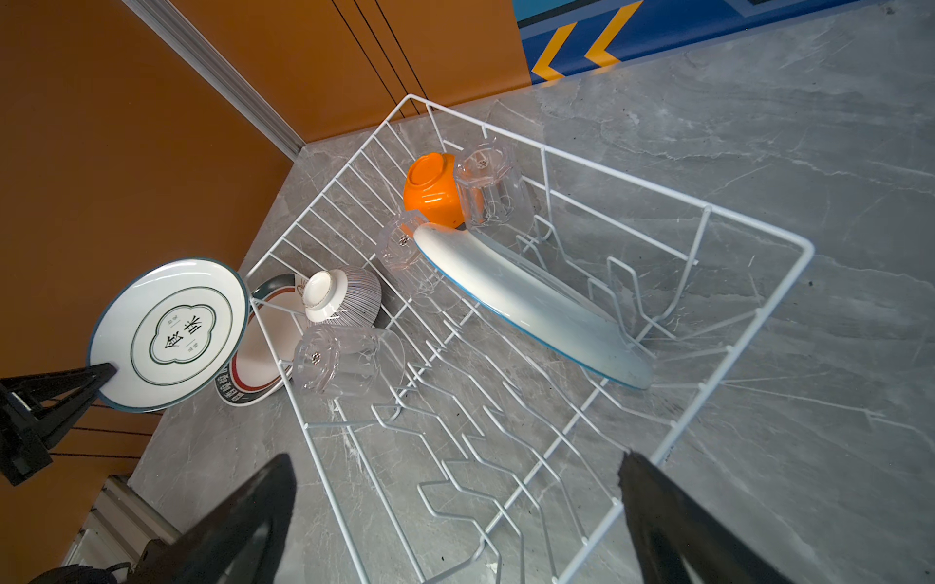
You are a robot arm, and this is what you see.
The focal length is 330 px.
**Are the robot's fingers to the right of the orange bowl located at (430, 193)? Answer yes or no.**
yes

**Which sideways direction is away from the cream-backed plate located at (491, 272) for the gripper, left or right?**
left

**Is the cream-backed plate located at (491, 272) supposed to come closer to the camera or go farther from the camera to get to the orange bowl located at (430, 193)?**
farther

